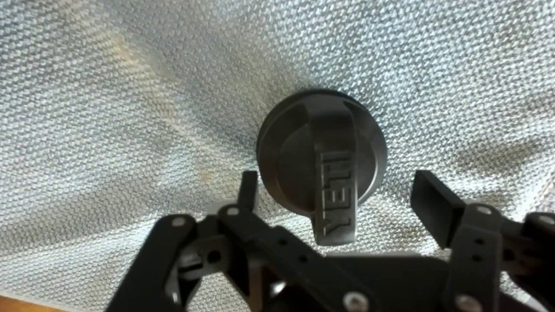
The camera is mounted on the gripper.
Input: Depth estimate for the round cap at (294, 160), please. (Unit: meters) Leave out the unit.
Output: 0.163
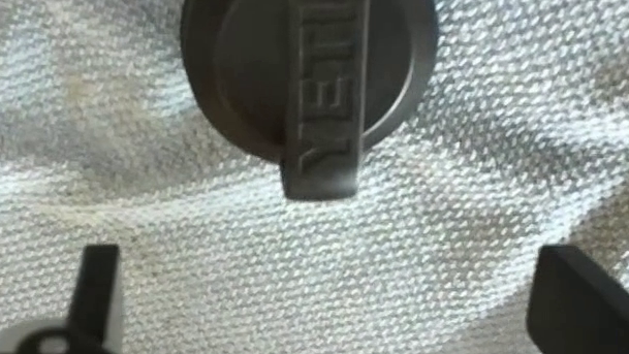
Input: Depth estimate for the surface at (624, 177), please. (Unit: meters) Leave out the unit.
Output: 0.309
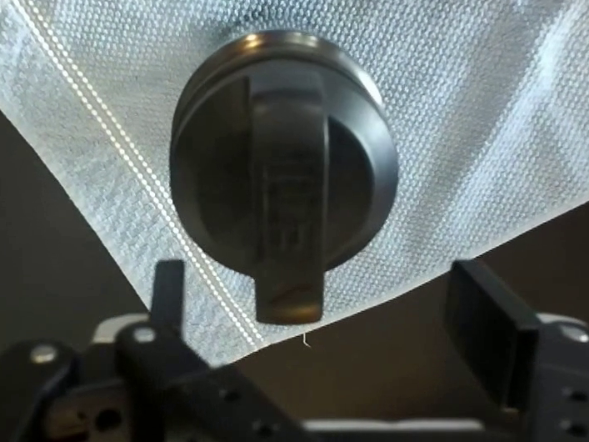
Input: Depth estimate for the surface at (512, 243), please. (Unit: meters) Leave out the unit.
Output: 0.486
